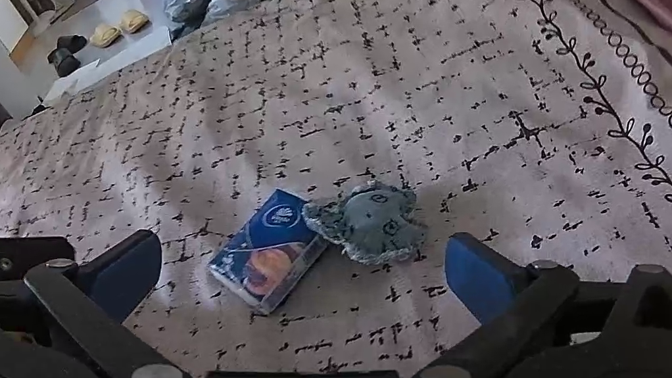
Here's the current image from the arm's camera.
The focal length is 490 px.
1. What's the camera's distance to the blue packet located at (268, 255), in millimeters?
283
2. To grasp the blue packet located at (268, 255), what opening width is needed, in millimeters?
60
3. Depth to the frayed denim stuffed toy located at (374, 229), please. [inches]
10.6
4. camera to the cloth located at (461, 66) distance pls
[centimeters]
35.6
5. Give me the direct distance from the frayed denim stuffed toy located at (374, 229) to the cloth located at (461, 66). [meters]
0.156
